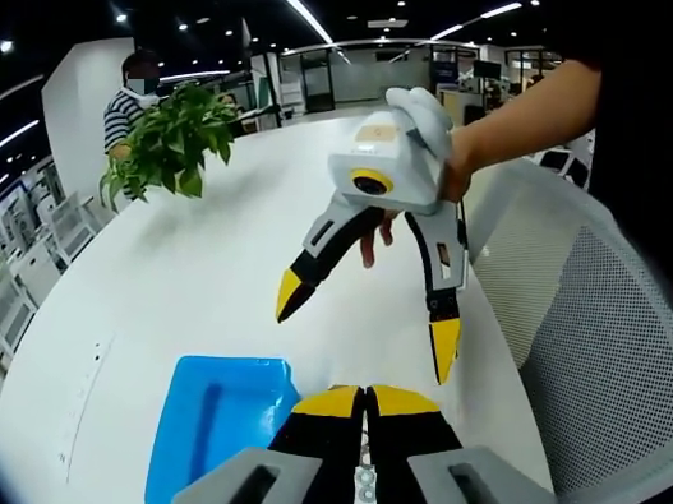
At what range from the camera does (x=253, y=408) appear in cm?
22.6

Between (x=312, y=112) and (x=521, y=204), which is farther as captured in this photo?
(x=312, y=112)

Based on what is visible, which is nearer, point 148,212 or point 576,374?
point 576,374

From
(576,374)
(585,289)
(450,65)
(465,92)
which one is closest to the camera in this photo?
(576,374)

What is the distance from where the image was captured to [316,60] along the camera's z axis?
4.889 m

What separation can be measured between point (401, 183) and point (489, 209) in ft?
0.900

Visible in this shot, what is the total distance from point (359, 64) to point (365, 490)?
6.451 metres

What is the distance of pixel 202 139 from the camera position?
53.7 centimetres

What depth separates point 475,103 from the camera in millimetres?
3950

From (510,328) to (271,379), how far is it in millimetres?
274

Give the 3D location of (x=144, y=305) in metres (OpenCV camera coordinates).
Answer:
(-0.340, 0.088, 0.381)

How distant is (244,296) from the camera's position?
368 millimetres

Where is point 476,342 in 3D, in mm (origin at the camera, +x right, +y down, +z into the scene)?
(150, 97, 250)

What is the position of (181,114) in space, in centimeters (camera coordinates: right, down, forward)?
(-37.7, -33.1, 51.0)

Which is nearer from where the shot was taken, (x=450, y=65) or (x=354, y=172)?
(x=354, y=172)

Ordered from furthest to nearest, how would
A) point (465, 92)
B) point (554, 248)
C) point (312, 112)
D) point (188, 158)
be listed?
1. point (312, 112)
2. point (465, 92)
3. point (188, 158)
4. point (554, 248)

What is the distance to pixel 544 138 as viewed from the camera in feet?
0.605

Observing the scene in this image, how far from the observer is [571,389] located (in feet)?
0.515

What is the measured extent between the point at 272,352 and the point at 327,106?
246.56 inches

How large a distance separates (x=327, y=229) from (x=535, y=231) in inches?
10.30

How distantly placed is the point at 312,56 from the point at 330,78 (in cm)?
68.4

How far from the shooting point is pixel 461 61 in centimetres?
435.9

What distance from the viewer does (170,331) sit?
1.077 feet
